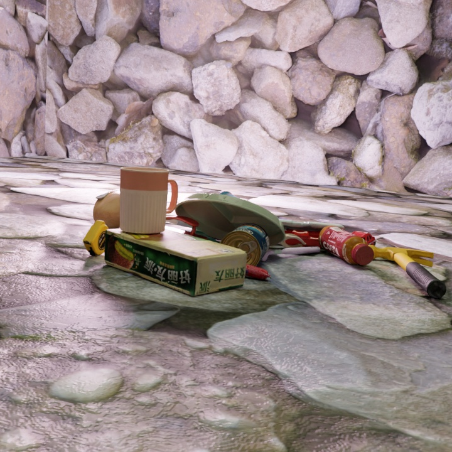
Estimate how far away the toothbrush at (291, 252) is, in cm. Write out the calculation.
Opposite edges: (262, 257), (320, 248)
Physical size parallel to the image plane: about 12.1 cm
Size in the image = sqrt((320 - 262)^2 + (257 - 248)^2) = 59 px
Focal length: about 580 px
Distance = focal length * physical size / size in the image = 580 * 12.1 / 59 = 118.9 cm
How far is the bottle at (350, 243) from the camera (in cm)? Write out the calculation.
Opposite edges: (318, 240), (374, 252)
Physical size parallel to the image plane: about 11.7 cm
Size in the image = sqrt((374 - 318)^2 + (252 - 240)^2) = 57 px
Distance = focal length * physical size / size in the image = 580 * 11.7 / 57 = 119.1 cm
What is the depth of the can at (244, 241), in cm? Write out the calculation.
Opposite edges: (227, 233), (260, 261)
Physical size parallel to the image plane: about 7.9 cm
Size in the image = sqrt((260 - 227)^2 + (261 - 233)^2) = 43 px
Distance = focal length * physical size / size in the image = 580 * 7.9 / 43 = 106.6 cm
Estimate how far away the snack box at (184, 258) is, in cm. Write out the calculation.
Opposite edges: (104, 241), (244, 280)
Physical size parallel to the image plane: about 24.2 cm
Size in the image = sqrt((244 - 104)^2 + (280 - 241)^2) = 145 px
Distance = focal length * physical size / size in the image = 580 * 24.2 / 145 = 96.8 cm
